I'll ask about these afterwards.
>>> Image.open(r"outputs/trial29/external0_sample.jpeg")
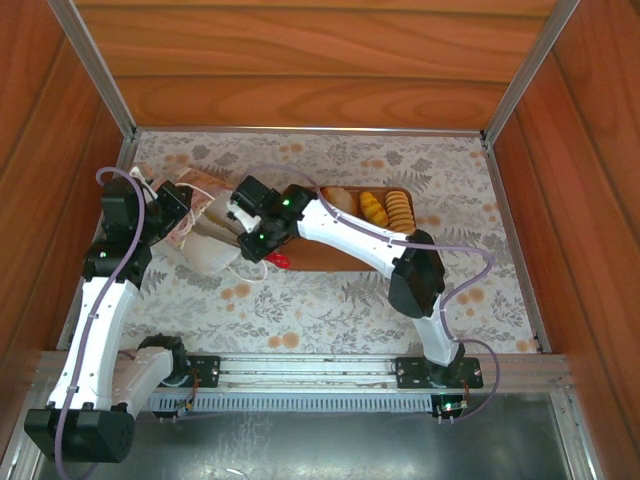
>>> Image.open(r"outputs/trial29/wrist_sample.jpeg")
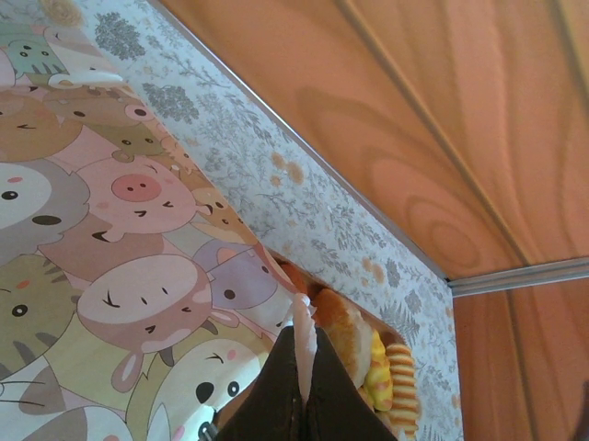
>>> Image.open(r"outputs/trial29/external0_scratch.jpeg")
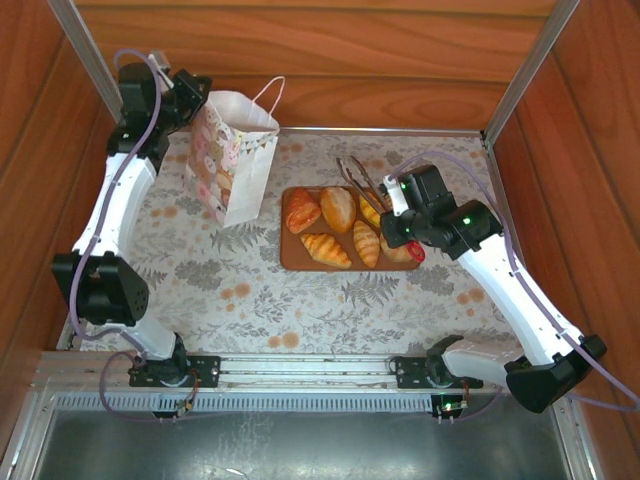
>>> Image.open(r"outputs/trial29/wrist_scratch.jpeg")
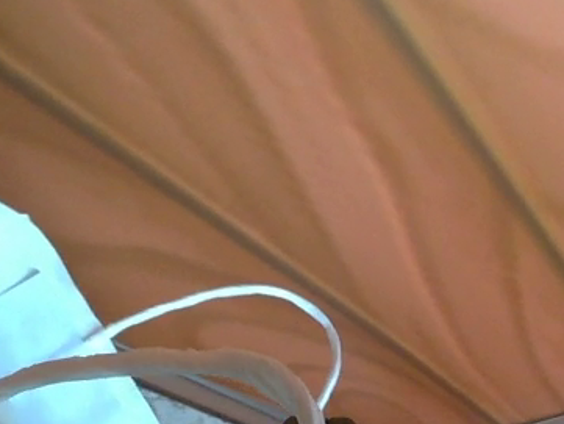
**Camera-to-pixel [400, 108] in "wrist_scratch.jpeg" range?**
0.410 meters

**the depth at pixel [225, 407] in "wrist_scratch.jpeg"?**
0.676 meters

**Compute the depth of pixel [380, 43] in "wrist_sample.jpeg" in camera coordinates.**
0.506 meters

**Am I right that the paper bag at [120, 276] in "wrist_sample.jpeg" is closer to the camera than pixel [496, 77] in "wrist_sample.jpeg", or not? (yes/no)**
Yes

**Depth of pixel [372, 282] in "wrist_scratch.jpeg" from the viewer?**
0.573 meters

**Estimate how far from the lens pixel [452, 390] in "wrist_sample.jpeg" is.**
0.777 meters

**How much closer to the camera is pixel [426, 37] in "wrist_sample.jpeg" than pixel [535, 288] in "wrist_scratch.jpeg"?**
0.098 meters

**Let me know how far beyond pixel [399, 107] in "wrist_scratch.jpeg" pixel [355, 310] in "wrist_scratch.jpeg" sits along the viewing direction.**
0.201 meters

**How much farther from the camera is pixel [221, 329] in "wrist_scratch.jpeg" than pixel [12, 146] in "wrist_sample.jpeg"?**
0.415 meters

